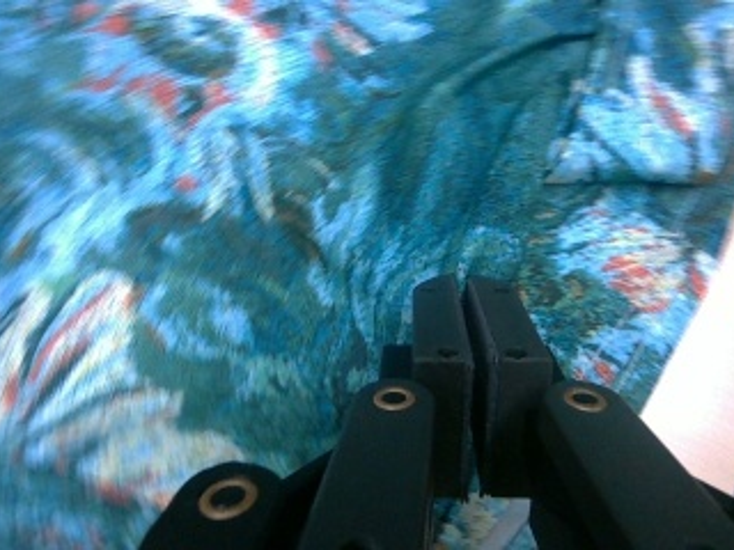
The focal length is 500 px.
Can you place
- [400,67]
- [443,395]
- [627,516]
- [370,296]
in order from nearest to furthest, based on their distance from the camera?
[627,516] → [443,395] → [370,296] → [400,67]

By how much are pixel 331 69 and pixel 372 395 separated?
0.11 meters

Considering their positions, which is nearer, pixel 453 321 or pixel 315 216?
pixel 453 321

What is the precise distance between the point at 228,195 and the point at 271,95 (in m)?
0.04

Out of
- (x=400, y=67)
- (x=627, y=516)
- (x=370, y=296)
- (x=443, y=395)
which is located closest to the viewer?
(x=627, y=516)

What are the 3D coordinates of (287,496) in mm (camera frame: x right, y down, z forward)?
(-9, 27, 61)

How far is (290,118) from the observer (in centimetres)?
14.3

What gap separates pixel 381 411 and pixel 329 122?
0.320ft

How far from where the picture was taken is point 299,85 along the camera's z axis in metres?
0.15

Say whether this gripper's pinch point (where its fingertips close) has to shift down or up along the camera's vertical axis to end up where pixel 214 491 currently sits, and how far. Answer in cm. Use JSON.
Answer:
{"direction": "down", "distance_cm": 1.8}

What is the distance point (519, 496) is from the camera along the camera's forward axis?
0.244 ft

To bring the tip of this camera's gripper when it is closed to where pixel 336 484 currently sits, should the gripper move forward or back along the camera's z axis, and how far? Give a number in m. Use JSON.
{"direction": "back", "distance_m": 0.058}

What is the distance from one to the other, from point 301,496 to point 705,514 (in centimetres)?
4.5

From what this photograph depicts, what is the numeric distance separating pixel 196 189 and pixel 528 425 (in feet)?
0.33

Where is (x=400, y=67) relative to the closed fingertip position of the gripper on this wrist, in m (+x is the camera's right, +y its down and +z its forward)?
(-0.009, -0.070, 0.036)

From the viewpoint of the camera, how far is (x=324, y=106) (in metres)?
0.14

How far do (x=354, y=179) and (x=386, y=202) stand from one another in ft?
0.04

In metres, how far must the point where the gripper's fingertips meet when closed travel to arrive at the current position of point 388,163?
0.04

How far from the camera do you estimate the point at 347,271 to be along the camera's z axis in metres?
0.12

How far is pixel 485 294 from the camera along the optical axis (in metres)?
0.09

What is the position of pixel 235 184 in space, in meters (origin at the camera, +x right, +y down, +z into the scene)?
(-0.034, -0.023, 0.132)

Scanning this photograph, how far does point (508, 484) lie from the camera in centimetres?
7.5

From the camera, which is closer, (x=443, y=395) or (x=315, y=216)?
(x=443, y=395)

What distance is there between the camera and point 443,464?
7.6cm

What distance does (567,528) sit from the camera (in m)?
0.06

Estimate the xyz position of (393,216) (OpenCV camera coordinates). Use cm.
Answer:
(0.7, -1.5, 12.7)

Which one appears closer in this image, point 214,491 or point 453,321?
point 214,491
